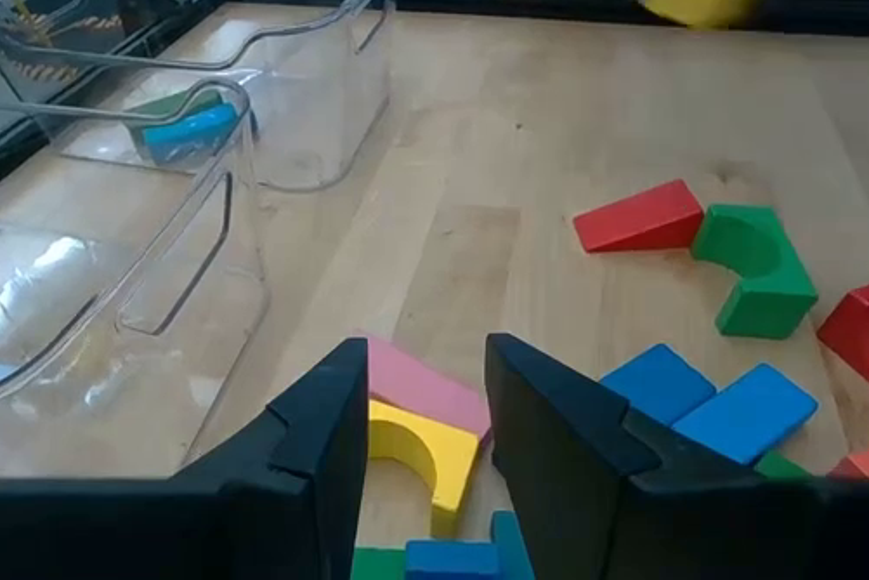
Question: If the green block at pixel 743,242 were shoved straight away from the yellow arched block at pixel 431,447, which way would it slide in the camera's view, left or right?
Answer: Right.

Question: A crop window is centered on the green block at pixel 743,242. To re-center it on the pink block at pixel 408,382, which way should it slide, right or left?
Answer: Left.

